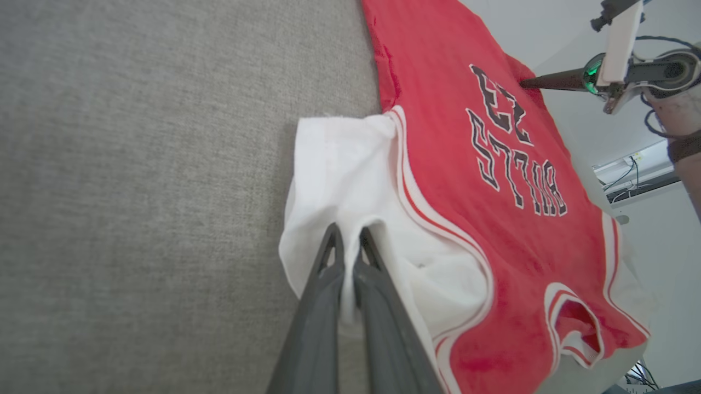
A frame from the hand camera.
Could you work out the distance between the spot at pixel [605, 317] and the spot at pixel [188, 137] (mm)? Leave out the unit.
362
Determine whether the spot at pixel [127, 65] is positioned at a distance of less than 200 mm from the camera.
yep
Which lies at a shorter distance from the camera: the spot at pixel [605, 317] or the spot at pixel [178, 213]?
spot at pixel [178, 213]
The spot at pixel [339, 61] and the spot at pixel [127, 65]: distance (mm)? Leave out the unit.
104
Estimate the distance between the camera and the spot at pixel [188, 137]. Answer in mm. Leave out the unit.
103
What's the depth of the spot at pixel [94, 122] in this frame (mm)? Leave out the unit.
89
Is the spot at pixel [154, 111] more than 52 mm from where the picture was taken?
yep
